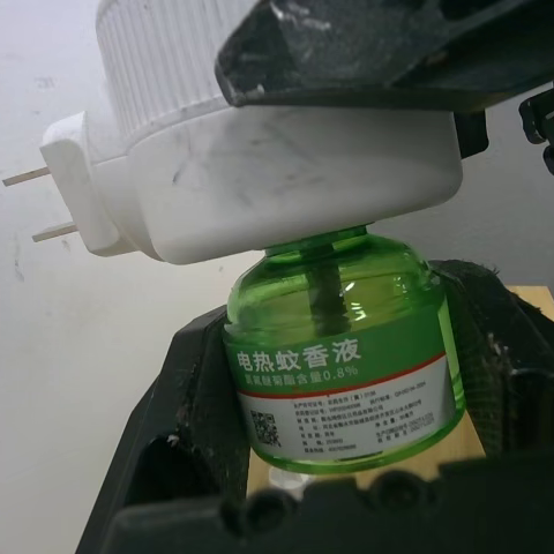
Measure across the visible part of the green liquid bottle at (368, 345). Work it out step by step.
True span ≈ 3.8 cm
Opposite edges: (233, 376), (450, 328)
Span in pixels = √((450 - 233)² + (376 - 328)²) = 222 px
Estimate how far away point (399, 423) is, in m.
0.071
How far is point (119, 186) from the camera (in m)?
0.074
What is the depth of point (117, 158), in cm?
7.3
